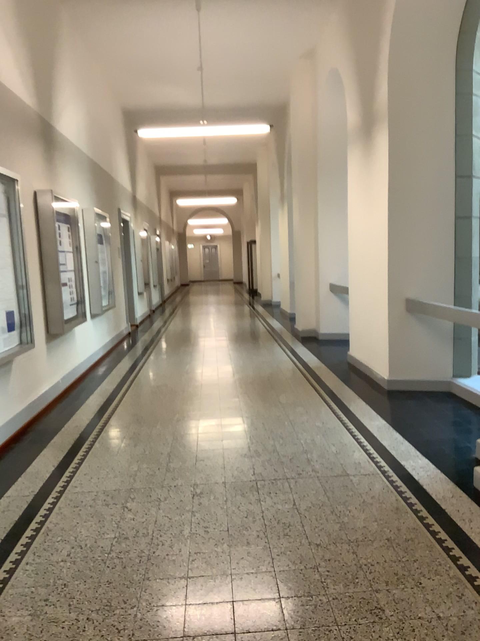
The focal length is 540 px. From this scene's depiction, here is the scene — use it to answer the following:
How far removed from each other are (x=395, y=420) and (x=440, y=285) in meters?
1.30

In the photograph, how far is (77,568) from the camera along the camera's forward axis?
253 centimetres

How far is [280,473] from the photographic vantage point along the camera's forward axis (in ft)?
11.6

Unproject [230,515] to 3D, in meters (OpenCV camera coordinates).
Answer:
(-0.06, 1.10, 2.98)

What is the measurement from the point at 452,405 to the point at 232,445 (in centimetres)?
205

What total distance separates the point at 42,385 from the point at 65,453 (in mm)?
1076

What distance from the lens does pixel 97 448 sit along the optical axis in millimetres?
4141

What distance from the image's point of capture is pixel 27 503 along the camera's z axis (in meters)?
3.22

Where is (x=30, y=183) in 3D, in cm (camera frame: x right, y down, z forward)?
(-185, -119, 470)

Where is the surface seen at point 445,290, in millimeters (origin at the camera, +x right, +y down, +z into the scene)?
(1820, -251, 4777)

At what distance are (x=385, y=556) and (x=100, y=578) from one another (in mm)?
1328

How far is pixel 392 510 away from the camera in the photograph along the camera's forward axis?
9.71 ft

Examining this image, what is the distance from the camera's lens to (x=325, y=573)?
2.41 m

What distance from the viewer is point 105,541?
2.77 meters

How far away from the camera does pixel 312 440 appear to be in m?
4.10

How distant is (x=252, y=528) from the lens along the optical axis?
9.31 ft

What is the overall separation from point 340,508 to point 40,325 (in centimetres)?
319

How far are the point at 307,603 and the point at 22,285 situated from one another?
11.6 ft
